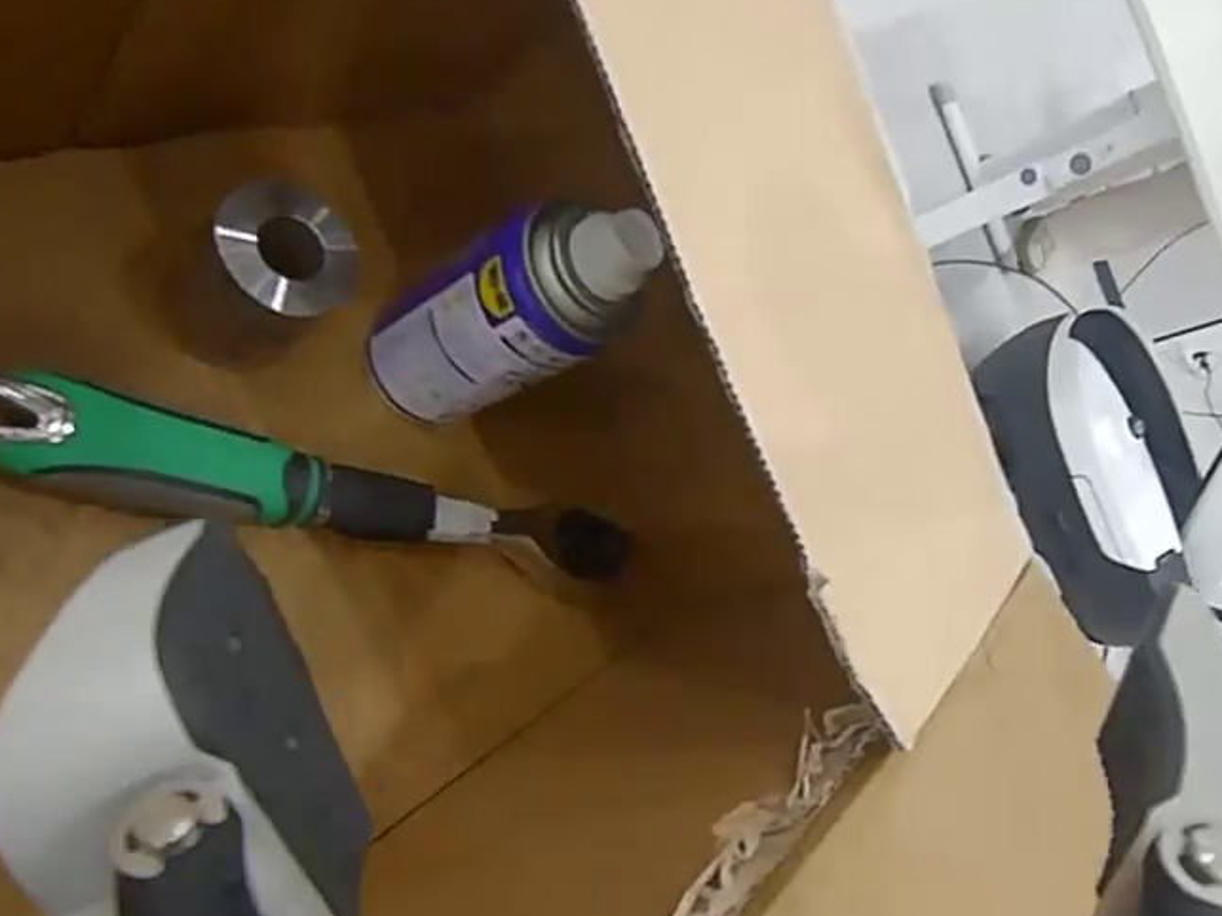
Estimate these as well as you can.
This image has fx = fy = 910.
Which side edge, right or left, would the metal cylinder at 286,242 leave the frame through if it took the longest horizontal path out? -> right
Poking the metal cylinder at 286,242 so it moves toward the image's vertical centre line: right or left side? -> left
